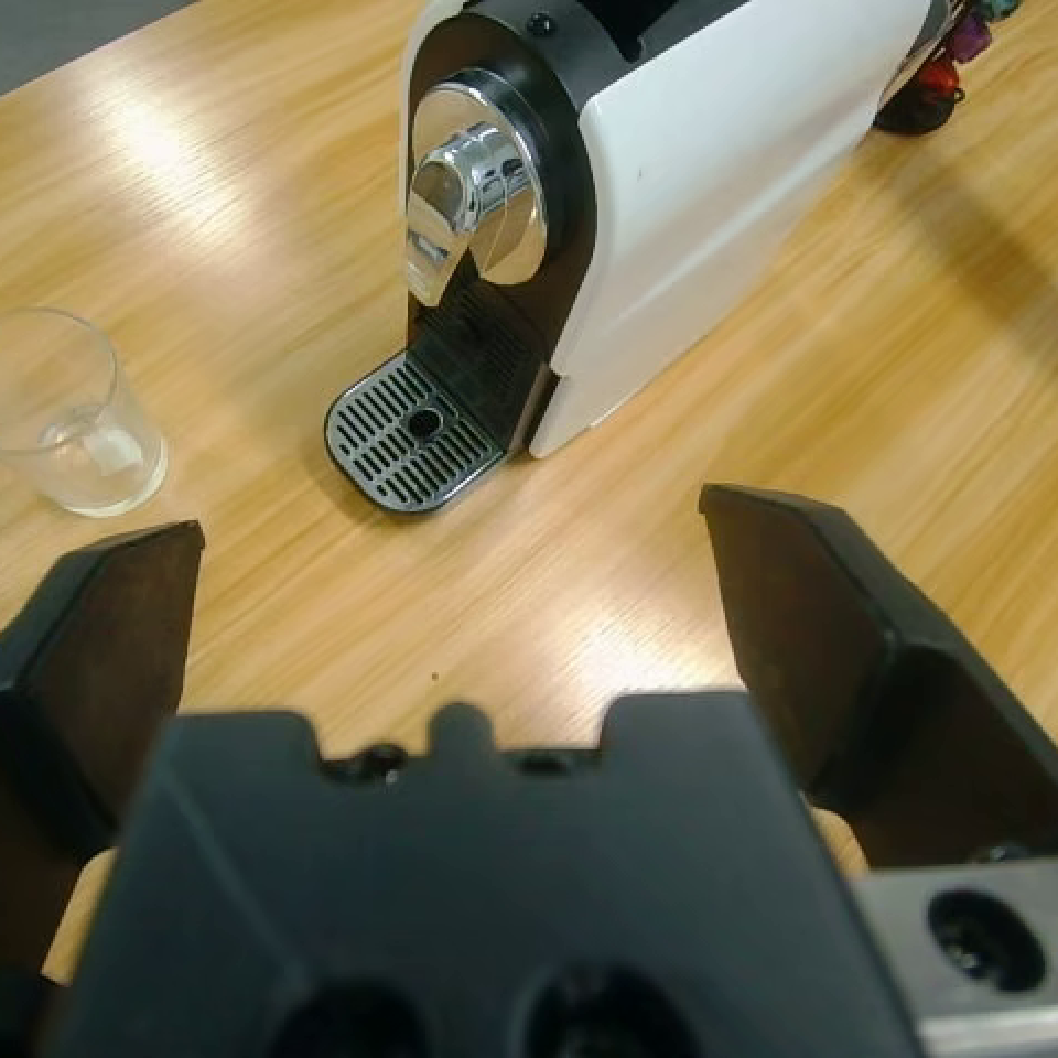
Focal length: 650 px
Q: Which way does the cup travel if it's shoved inward, toward the photo's middle, left or right?
A: Right
Q: For someone standing across from the camera and looking straight back at it, is the cup to the left or right of the grate?
A: Right
